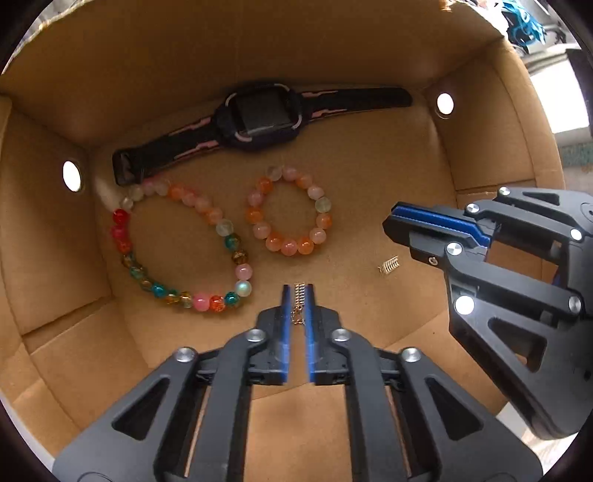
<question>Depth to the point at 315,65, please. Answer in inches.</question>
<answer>Looks like 4.7 inches.</answer>
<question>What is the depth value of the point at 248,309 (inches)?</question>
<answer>I'd estimate 5.7 inches.</answer>
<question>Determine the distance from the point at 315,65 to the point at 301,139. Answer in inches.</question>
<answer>Looks like 2.2 inches.</answer>
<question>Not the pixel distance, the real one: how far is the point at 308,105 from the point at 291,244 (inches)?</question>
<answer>I'd say 3.8 inches.</answer>
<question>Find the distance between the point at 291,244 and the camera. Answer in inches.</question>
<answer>Roughly 5.9 inches from the viewpoint.</answer>
